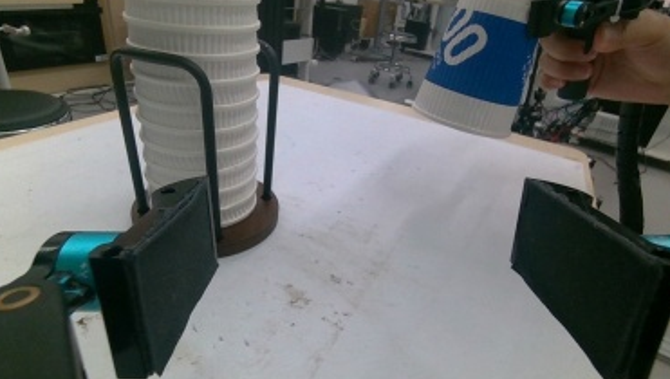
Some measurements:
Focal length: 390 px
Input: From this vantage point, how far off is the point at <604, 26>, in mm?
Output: That's 276 mm.
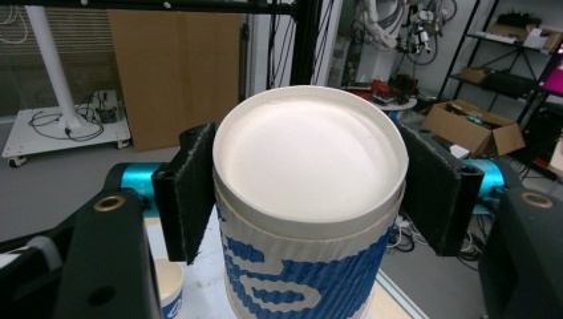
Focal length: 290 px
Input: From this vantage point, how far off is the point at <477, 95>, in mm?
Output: That's 2726 mm.
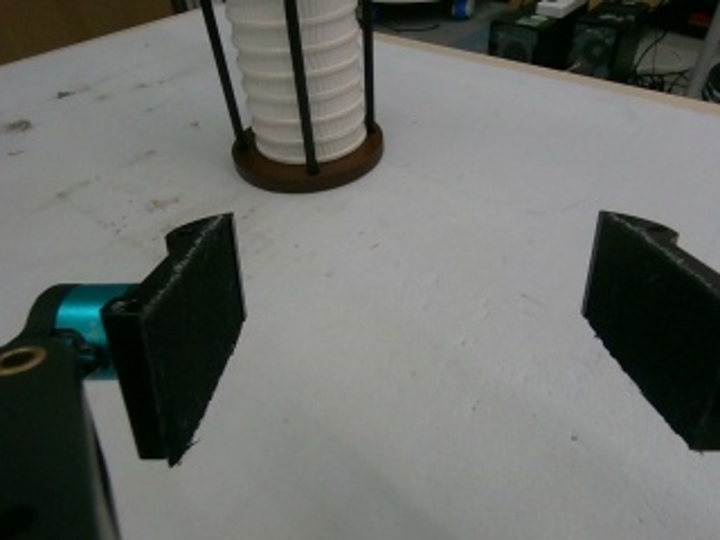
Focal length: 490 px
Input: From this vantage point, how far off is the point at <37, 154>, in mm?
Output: That's 383 mm.
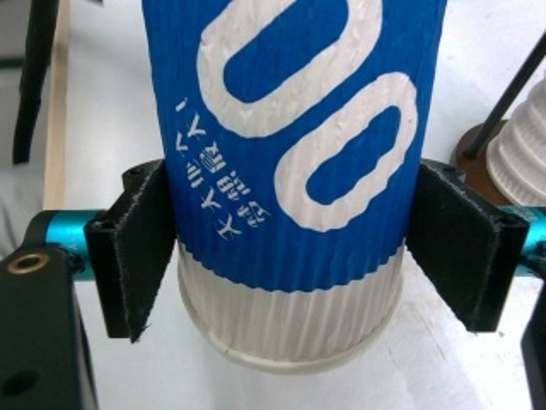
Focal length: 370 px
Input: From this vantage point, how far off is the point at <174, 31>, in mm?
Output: That's 70 mm.
